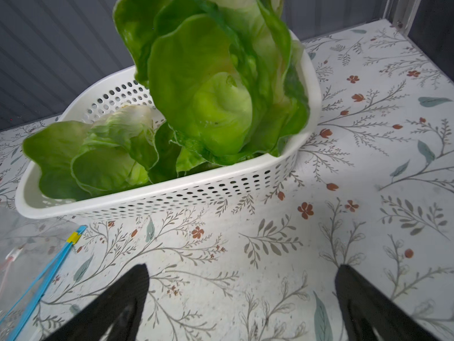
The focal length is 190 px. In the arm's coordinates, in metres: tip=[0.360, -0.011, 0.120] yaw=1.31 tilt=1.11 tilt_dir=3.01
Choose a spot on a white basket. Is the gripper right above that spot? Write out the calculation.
White basket: pixel (228, 183)
Spot straight below the gripper: (272, 295)
Error right in the image ≈ -0.025 m
Error up in the image ≈ 0.074 m
Image right, in the arm's axes = (cos(yaw), sin(yaw)) = (cos(1.31), sin(1.31)) = (0.258, 0.966)
Image up, in the arm's axes = (-sin(yaw), cos(yaw)) = (-0.966, 0.258)
Move = error right × image right + error up × image up = -0.025 × (0.258, 0.966) + 0.074 × (-0.966, 0.258) = (-0.078, -0.005) m
New position = tip + move = (0.360, -0.011) + (-0.078, -0.005) = (0.282, -0.016) m
Length of the move = √((-0.078)² + (-0.005)²) = 0.078 m
Lined up (within 0.02 m)? 0.078 ≥ 0.02, so no
